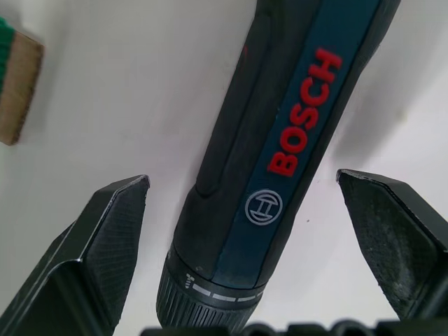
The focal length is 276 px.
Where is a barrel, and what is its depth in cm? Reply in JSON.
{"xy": [294, 140], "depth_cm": 7.7}
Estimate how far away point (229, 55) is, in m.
0.100
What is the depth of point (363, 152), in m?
0.106
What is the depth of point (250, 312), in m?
0.098
